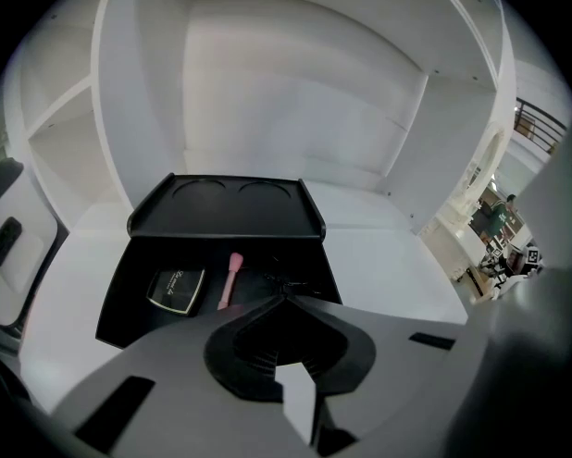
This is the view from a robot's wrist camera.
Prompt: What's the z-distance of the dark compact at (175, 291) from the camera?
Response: About 12.5 centimeters

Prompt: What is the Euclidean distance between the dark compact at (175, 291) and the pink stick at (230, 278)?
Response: About 6.7 centimeters

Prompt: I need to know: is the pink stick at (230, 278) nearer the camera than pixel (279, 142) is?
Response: Yes

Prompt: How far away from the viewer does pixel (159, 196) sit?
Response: About 16.1 centimeters

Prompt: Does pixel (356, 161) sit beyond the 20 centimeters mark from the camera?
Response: Yes

